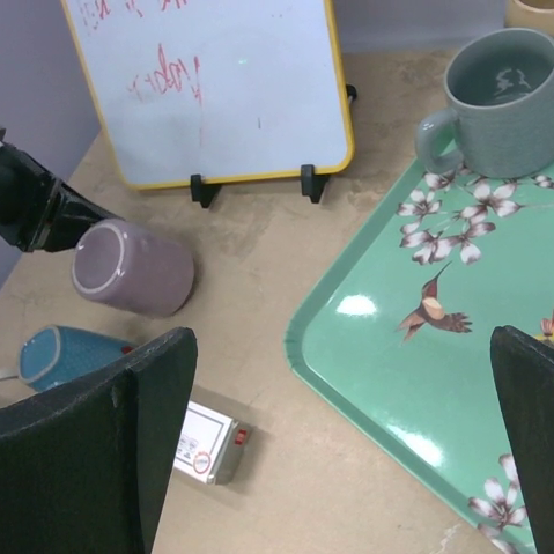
[request] For a person standing where the camera is and facing the same way, which hand, left or right, is farther from the mug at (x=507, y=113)?
[reply] left
[request] With the camera held level facing south, which way from centre lies the mug, west or east?
[reply] west
